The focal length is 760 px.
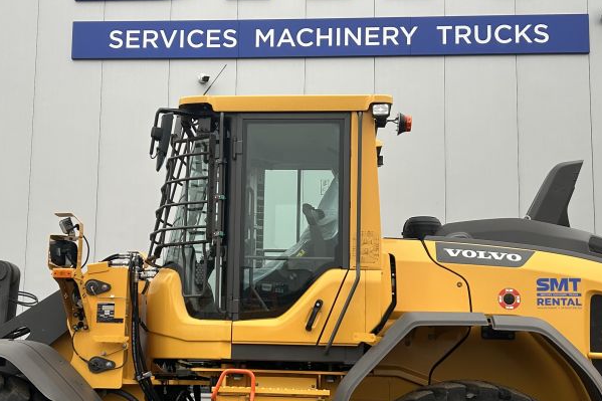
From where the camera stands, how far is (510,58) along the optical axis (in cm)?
1001

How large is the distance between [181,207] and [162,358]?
97cm

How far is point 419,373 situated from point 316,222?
3.88ft

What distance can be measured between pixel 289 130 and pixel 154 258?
1252 millimetres

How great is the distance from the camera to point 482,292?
15.4 ft

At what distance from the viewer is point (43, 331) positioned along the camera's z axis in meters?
4.85

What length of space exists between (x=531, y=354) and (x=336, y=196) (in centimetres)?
158

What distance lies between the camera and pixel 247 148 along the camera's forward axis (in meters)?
4.68

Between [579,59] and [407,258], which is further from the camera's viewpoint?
[579,59]

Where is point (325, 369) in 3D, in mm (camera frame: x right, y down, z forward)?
(148, 1046, 4638)

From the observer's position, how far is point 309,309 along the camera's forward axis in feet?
14.8

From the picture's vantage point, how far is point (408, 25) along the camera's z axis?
398 inches

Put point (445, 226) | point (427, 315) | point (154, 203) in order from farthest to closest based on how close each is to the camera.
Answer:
point (154, 203)
point (445, 226)
point (427, 315)

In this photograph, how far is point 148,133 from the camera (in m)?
10.1

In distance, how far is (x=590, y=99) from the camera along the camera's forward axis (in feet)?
32.4

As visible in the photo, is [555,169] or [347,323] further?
[555,169]

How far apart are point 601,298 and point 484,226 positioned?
0.98m

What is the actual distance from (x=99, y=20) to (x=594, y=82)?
651cm

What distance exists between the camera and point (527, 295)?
15.4 ft

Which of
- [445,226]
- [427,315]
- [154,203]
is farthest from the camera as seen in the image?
[154,203]

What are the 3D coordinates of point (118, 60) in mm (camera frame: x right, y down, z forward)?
(-2469, -1875, 10198)

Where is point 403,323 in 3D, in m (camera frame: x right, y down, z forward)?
(0.58, 0.70, 4.31)
